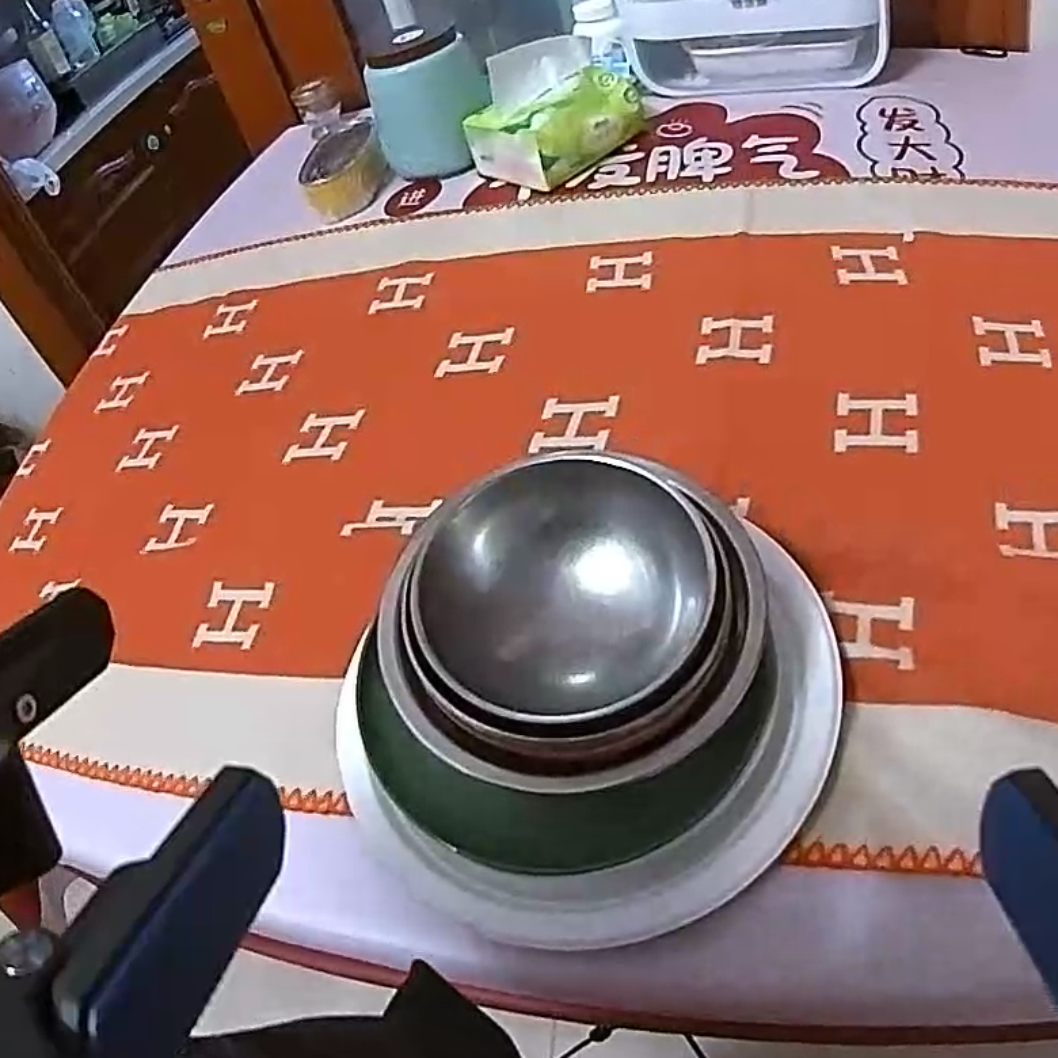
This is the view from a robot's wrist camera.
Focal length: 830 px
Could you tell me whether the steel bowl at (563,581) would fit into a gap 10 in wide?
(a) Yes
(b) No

a

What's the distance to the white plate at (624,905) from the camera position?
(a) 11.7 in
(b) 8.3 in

a

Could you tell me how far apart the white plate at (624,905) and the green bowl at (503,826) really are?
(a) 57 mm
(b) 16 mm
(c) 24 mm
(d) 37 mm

a

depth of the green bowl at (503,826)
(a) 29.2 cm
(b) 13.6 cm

a

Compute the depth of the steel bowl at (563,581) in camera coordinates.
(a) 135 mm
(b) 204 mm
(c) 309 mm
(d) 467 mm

c

